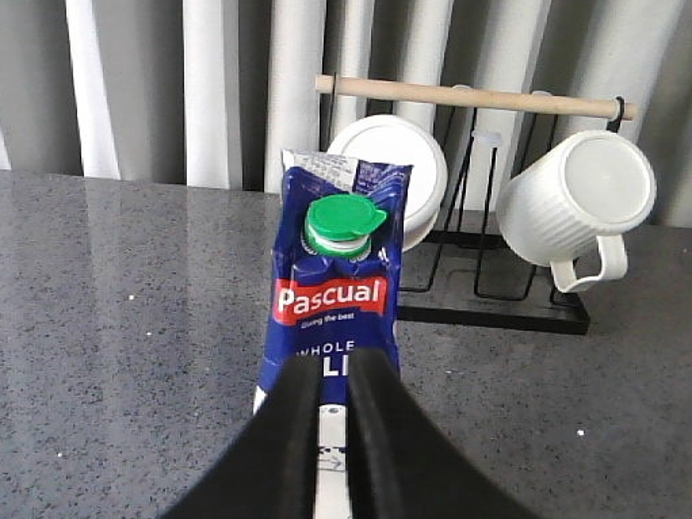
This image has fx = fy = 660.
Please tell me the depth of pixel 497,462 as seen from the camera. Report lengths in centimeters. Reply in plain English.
The range from the camera to pixel 497,462 is 43.3 cm.
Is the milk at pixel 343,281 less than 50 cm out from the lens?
Yes.
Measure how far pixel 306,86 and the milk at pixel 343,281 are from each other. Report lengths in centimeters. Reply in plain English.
The distance of pixel 306,86 from the milk at pixel 343,281 is about 38.2 cm.
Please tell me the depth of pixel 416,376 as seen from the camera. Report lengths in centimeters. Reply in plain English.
The z-distance from the camera to pixel 416,376 is 49.2 cm.
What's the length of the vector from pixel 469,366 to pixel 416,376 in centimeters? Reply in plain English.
The distance separating pixel 469,366 and pixel 416,376 is roughly 4.4 cm.
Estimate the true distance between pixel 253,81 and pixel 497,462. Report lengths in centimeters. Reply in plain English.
Going straight from pixel 253,81 to pixel 497,462 covers 42.5 cm.
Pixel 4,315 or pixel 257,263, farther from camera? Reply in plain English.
Seen from the camera, of pixel 4,315 and pixel 257,263 the further one is pixel 257,263.
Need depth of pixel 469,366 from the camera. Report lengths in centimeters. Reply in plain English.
The distance between the lens and pixel 469,366 is 50.6 cm.
